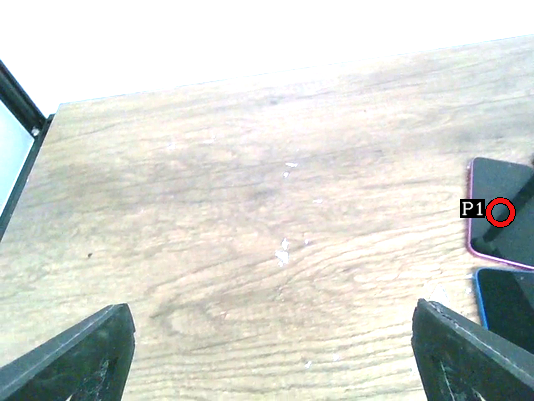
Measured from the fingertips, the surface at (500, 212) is 378 millimetres away.
